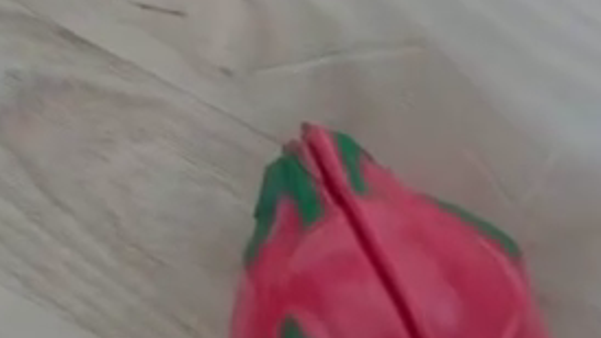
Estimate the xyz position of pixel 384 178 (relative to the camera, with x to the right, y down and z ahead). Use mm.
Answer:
(12, 2, 98)

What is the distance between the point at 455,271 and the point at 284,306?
0.072 feet

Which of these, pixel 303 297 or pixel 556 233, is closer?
pixel 303 297

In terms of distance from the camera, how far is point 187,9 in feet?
0.412

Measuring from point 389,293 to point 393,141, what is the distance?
4.4cm

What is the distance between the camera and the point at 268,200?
0.332ft

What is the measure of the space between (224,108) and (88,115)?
0.024m

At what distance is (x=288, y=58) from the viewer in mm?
125

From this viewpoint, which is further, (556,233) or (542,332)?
(556,233)

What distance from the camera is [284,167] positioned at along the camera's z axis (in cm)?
10.1

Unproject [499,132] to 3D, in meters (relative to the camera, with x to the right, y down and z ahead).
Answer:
(0.034, -0.006, 0.122)

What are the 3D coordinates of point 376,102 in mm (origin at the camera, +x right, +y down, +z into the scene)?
(13, -11, 124)

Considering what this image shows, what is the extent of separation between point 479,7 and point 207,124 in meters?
0.050

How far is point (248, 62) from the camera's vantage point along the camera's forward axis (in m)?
0.125

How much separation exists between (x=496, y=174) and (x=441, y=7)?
30mm

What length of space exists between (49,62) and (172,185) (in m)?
0.030

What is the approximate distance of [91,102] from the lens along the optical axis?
0.129 m

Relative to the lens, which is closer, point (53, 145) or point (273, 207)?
point (273, 207)

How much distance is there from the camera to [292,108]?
12.5cm

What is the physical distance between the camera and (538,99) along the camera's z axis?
12.1cm

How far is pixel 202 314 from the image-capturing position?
0.130 meters
